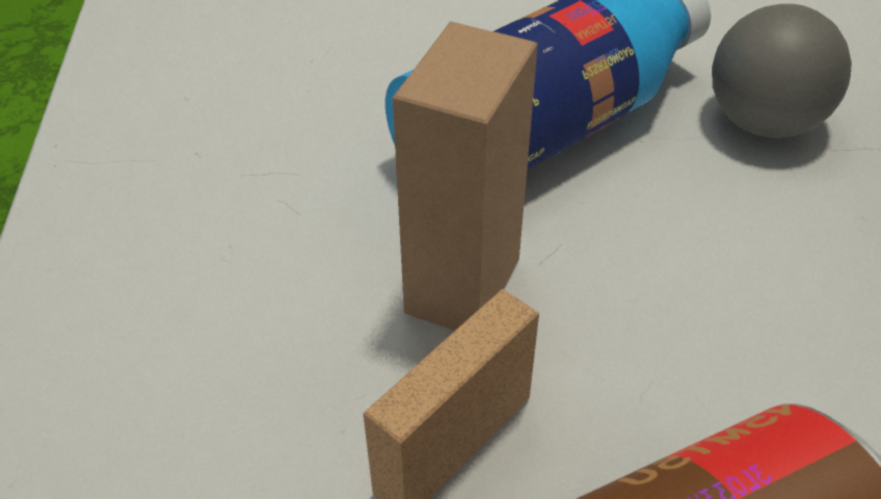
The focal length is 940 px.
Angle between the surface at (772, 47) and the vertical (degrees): 53
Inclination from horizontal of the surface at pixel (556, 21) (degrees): 1
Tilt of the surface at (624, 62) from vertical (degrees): 32
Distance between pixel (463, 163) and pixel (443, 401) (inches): 3
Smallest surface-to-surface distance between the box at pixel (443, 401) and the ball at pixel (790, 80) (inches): 6
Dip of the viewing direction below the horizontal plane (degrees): 48
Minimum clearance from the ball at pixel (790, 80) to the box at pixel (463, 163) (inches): 4
